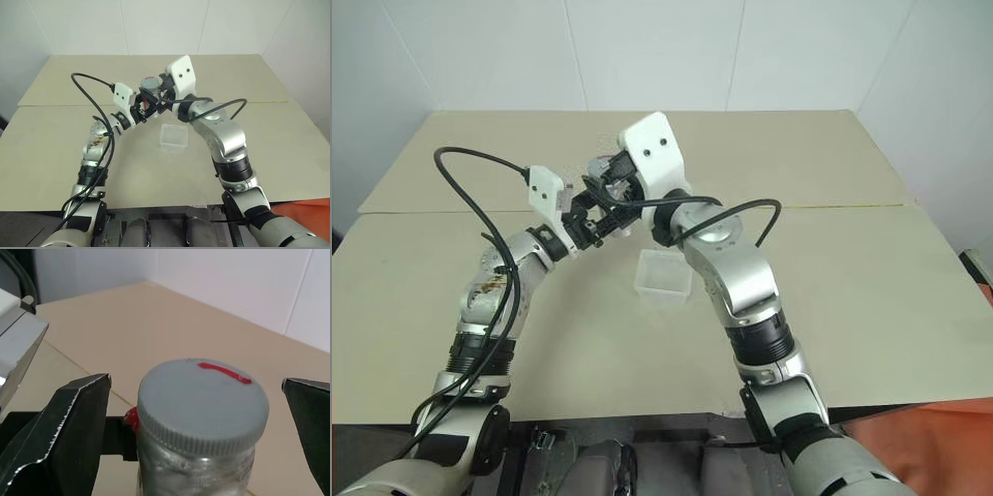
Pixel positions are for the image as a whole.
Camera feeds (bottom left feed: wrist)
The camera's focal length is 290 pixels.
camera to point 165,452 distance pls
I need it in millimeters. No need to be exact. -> It's about 78 mm away.
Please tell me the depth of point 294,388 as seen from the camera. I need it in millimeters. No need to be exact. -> That's 91 mm.
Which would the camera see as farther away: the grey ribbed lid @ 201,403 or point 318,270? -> Point 318,270 is the more distant one.
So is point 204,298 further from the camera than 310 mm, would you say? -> yep
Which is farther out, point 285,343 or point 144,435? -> Point 285,343, I'd say.
